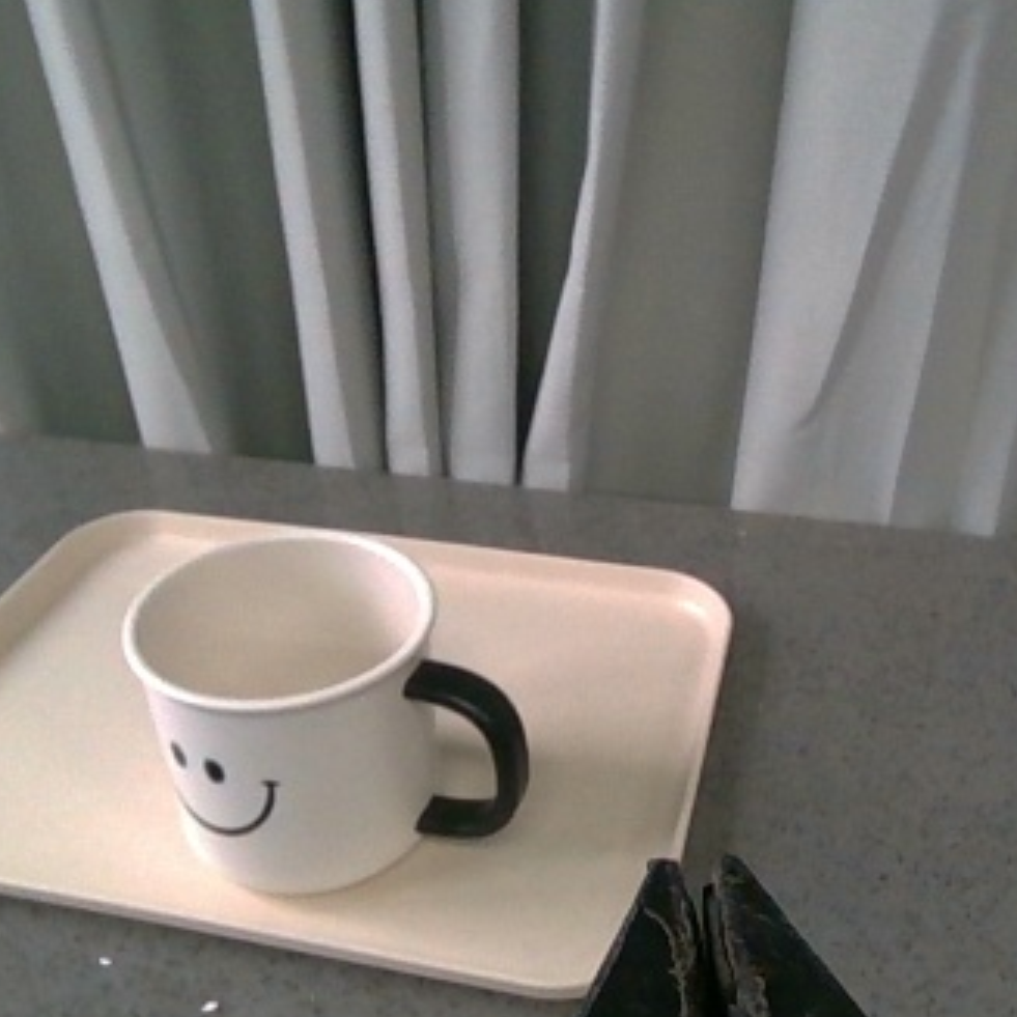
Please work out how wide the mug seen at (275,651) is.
0.089 m wide.
